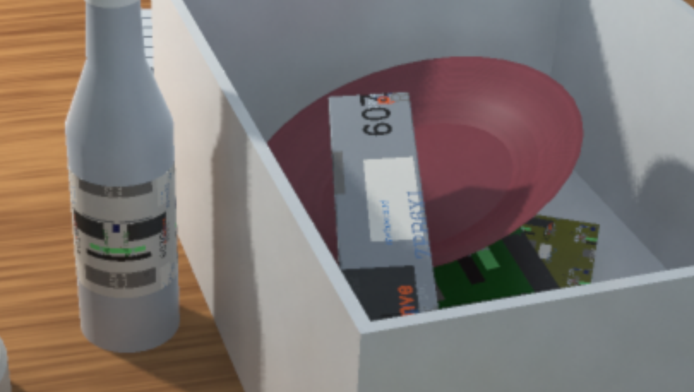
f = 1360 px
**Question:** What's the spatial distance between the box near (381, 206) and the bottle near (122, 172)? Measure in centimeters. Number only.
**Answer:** 14.1

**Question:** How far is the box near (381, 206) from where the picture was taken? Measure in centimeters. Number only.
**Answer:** 72.2

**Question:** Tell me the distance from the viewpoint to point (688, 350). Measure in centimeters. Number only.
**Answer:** 61.5

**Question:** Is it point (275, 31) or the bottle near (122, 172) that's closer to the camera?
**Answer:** bottle near (122, 172)

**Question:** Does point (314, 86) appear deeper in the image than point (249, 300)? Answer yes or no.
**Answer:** Yes

